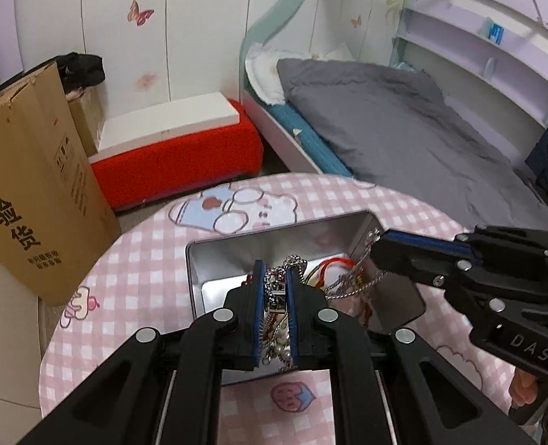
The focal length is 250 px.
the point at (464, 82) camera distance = 101.3 centimeters
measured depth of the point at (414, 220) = 27.7 centimeters
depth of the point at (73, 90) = 59.3 centimeters
